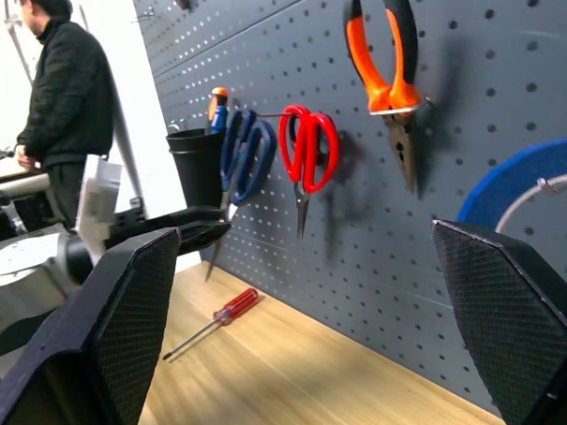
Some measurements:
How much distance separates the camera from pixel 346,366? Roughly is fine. Pixel 346,366 sits about 17 inches away.
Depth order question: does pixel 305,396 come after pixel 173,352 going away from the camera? no
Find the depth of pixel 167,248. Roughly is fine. It's roughly 4 inches from the lens.
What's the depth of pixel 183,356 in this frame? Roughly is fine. It's 20 inches away.
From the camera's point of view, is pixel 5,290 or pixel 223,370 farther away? Pixel 223,370 is the farther one.
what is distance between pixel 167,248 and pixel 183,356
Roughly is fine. It's about 19 inches.
